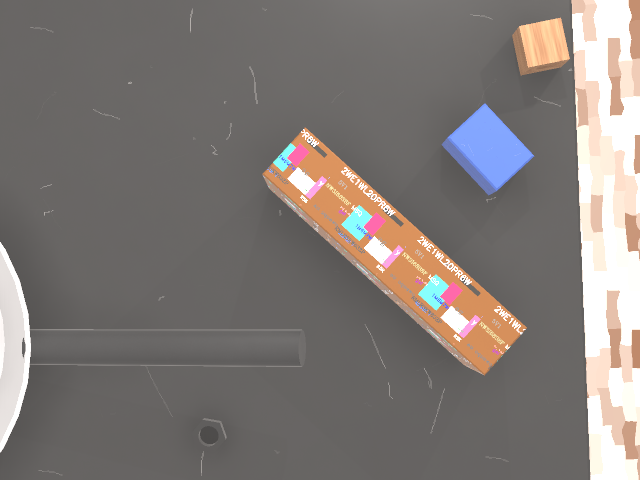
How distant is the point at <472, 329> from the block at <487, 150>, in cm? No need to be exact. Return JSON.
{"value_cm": 12}

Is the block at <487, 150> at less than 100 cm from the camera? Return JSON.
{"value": true}

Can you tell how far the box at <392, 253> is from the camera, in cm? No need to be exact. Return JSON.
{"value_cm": 65}

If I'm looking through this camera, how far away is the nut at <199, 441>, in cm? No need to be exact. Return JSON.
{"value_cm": 73}

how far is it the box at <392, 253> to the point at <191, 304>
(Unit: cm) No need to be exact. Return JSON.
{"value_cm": 16}

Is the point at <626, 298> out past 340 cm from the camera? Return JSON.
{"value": false}

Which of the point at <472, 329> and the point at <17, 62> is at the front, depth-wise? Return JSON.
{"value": "point at <472, 329>"}

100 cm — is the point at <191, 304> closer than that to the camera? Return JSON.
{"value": true}

